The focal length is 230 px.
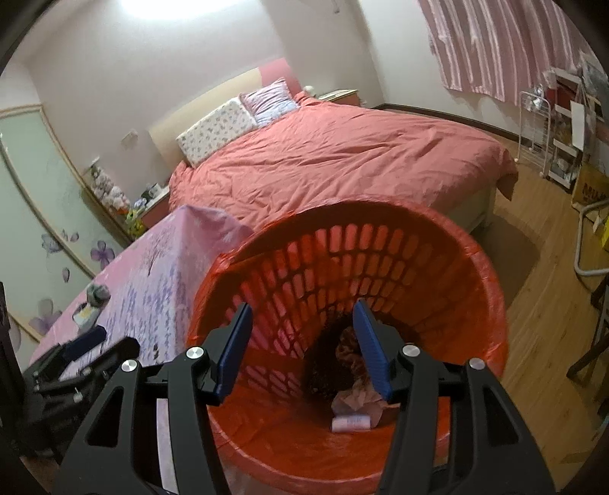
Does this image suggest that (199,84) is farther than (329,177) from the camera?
Yes

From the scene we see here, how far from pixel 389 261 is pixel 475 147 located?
28.97 inches

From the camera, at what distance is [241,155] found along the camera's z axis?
4.792 ft

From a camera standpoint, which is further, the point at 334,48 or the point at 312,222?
the point at 334,48

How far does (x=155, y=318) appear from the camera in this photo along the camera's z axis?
0.733 feet

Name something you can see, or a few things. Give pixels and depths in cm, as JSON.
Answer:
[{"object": "orange basket", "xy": [491, 305], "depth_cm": 11.7}, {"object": "brown patterned cloth", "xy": [343, 354], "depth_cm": 34.2}, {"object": "bed", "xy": [343, 152], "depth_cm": 92.8}]

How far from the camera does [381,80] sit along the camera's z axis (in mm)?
2259

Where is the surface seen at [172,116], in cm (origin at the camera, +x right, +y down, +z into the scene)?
(-121.1, -120.4, 165.4)

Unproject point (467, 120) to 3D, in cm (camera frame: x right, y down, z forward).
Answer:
(158.8, -124.6, 161.9)

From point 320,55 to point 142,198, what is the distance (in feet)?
7.768

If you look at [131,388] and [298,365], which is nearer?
[131,388]

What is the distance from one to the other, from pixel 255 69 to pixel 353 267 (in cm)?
229.6

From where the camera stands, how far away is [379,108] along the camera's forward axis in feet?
8.205

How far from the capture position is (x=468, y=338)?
14.6 centimetres

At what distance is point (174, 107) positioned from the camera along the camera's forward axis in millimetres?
1658

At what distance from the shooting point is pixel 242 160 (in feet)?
4.430

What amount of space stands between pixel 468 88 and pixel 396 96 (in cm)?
106.2

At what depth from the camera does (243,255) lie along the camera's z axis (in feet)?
0.857
